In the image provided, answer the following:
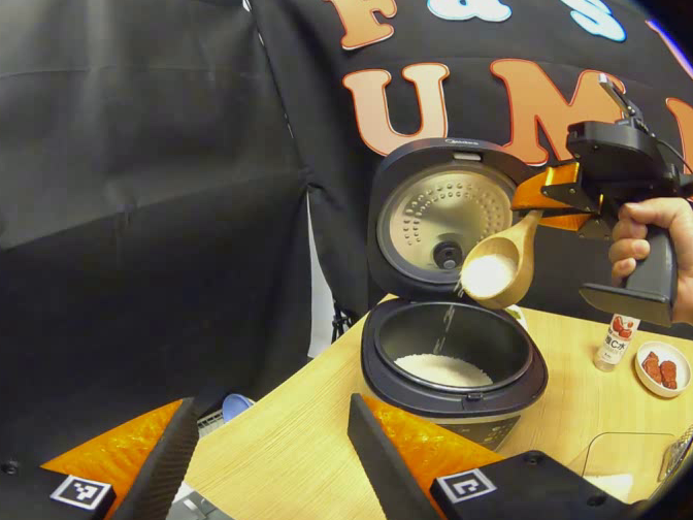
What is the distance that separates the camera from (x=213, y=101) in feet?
2.555

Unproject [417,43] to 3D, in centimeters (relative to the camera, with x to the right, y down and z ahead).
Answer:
(24.9, -68.2, 73.5)

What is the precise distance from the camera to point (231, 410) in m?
1.077

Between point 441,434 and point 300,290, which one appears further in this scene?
point 300,290

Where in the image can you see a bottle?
[616, 343]

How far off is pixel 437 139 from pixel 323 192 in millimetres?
841

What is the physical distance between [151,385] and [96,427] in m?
0.204

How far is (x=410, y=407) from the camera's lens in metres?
0.286

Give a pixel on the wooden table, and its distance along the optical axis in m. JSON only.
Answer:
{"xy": [286, 479], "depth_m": 0.315}

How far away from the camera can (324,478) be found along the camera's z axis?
12.68 inches

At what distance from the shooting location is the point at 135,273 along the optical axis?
60.3cm

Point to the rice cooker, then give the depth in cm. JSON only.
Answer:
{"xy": [453, 376], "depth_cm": 44.2}

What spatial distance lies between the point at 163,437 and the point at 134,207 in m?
0.647

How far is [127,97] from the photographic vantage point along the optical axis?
0.540 m

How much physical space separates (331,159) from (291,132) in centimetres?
19.2

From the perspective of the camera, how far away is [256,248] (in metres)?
0.965

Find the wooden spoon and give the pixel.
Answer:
(494, 267)

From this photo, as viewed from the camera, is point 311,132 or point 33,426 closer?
point 33,426

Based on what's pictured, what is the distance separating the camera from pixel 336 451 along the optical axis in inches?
14.52

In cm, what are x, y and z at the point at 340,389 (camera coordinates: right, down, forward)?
(0.0, 23.7, 49.9)

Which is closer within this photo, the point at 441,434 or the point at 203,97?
the point at 441,434
